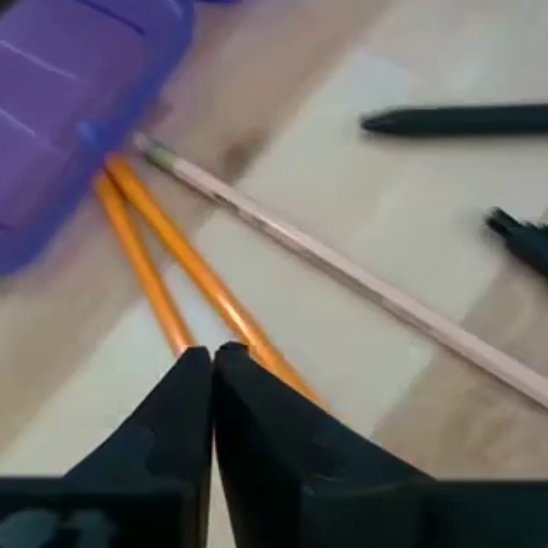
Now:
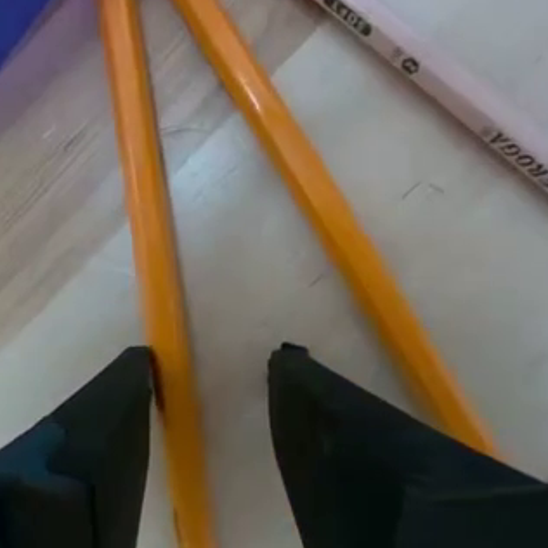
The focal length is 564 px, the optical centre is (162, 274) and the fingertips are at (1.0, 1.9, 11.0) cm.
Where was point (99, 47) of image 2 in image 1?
[105, 236]
